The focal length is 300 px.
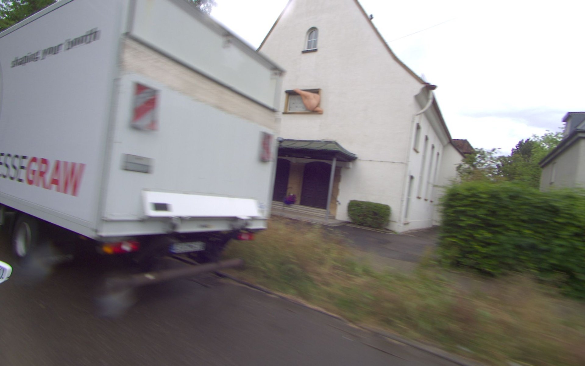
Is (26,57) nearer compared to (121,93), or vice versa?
(121,93)

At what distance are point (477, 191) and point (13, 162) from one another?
28.1ft

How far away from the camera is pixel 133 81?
2.85 metres

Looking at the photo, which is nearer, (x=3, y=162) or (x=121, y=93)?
(x=121, y=93)

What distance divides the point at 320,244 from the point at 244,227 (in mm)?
2205

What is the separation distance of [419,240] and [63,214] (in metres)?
11.9

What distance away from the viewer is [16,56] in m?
4.30

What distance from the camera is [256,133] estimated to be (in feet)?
14.7

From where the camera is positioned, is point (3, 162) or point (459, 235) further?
point (459, 235)

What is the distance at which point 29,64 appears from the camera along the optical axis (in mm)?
4025

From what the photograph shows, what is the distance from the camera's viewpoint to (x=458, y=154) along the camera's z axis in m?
22.9

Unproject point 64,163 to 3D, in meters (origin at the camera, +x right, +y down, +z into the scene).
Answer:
(-2.49, -0.29, 3.26)

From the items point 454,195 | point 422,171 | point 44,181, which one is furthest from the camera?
point 422,171

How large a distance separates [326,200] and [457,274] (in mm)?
9354

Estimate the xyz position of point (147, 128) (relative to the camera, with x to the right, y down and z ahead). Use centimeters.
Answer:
(-143, -59, 295)

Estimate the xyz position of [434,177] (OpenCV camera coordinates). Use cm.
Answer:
(1046, -97, 2232)

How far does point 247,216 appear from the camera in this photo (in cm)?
427

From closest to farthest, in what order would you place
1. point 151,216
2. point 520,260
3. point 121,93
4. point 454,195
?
point 121,93 → point 151,216 → point 520,260 → point 454,195

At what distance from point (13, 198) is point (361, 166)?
12.8 meters

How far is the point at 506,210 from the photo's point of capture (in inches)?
256

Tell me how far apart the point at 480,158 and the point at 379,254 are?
17.0 meters

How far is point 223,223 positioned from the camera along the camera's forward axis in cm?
412

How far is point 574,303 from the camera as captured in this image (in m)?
5.73
